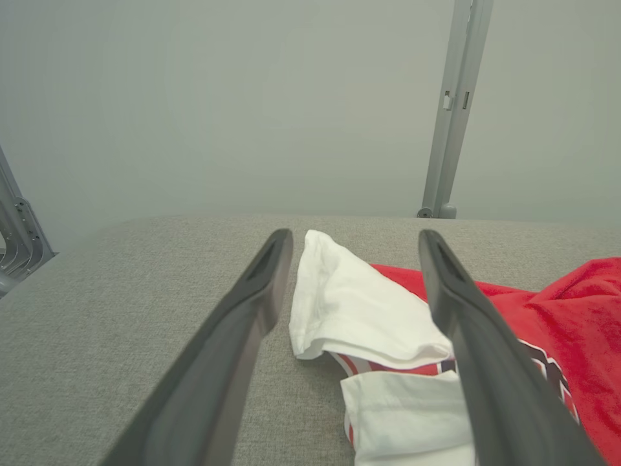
The distance from the surface at 147,305 to the surface at 11,276 is 31.6 in.
The surface at 259,433 lies at roughly 7.8 in from the camera.
By my estimate, the surface at 322,439 is 7.6 in from the camera.
The distance from the camera to the surface at 316,79 is 24.2 in.
The surface at 459,115 sits 24.9 in from the camera.
Between the surface at 392,364 and the surface at 11,276, the object deeper in the scene is the surface at 11,276.
The surface at 392,364 lies at a distance from the surface at 322,439 of about 2.7 in.
